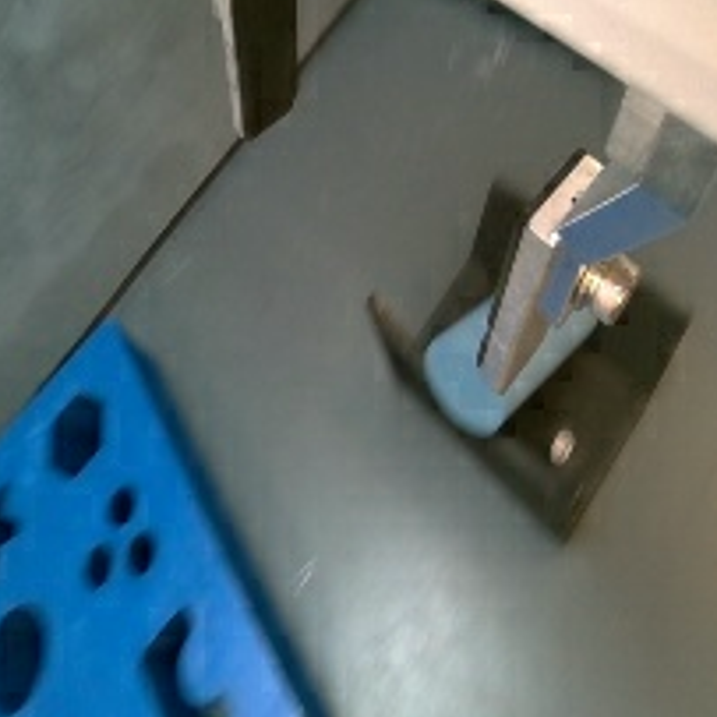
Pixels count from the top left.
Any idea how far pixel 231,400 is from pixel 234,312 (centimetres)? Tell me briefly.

Straight line: 5.2 centimetres.

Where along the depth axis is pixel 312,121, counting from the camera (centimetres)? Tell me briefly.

Pixel 312,121 sits about 43.8 centimetres away.

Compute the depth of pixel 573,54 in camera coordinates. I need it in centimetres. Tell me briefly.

About 39.5 centimetres.

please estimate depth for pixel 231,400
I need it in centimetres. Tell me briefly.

Roughly 37.5 centimetres from the viewpoint.

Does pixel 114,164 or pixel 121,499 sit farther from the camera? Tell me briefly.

Pixel 114,164, I'd say.

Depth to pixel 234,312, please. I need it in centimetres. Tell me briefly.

39.8 centimetres, roughly.

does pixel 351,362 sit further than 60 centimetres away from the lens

No.

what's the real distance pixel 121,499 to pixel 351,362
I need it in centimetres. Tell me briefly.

approx 15.3 centimetres

